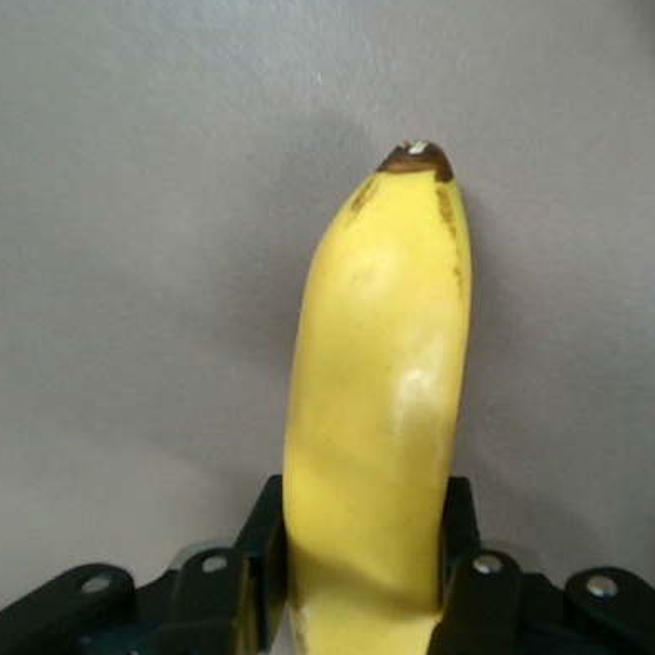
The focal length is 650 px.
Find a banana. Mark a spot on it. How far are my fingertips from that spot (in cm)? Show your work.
Where the fingertips would meet: at (367, 537), depth ≈ 16.4 cm
Banana: at (381, 336), depth ≈ 13.5 cm
Forward = object depth - fingertip depth = 13.5 - 16.4 = -2.9 cm
Right of the fingertips ≈ 0.5 cm
Down from the fingertips ≈ -5.3 cm
Distance = sqrt(forward^2 + right^2 + down^2) = sqrt((-2.9)^2 + 0.5^2 + (-5.3)^2) = 6.1 cm
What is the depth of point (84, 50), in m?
0.164
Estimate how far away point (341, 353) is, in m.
0.139
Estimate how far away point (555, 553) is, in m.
0.186
